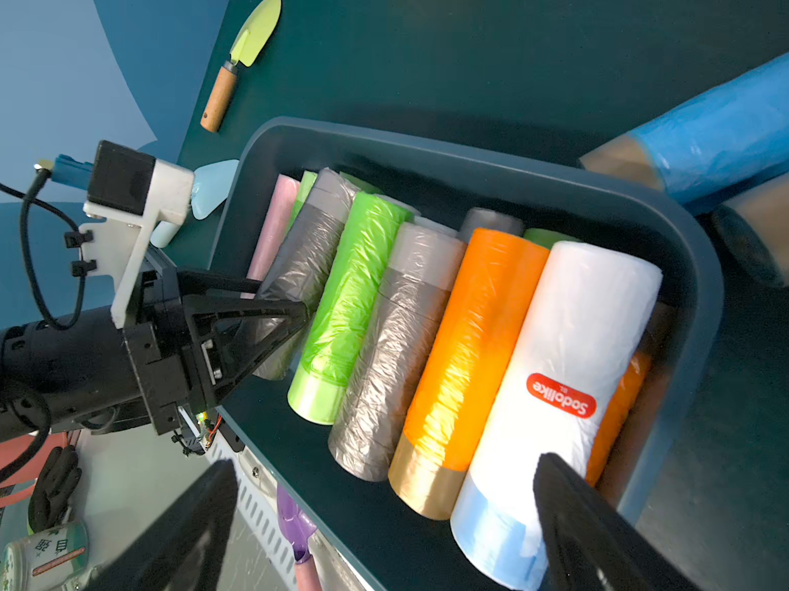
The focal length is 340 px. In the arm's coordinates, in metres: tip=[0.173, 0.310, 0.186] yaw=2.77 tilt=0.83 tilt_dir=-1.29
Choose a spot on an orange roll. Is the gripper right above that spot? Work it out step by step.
Orange roll: at (474, 338)
Spot straight below the gripper: (483, 427)
Gap right in the image ≈ -0.003 m
Gap up in the image ≈ 0.042 m
Image right, in the arm's axes = (cos(yaw), sin(yaw)) = (cos(2.77), sin(2.77)) = (-0.932, 0.363)
Image up, in the arm's axes = (-sin(yaw), cos(yaw)) = (-0.363, -0.932)
Move = gap right · image right + gap up · image up = -0.003 · (-0.932, 0.363) + 0.042 · (-0.363, -0.932) = (-0.012, -0.040) m
Goal = tip + move = (0.173, 0.310) + (-0.012, -0.040) = (0.161, 0.270) m
Distance to move = √((-0.012)² + (-0.040)²) = 0.042 m
Lined up (within 0.02 m)? 0.042 ≥ 0.02, so no
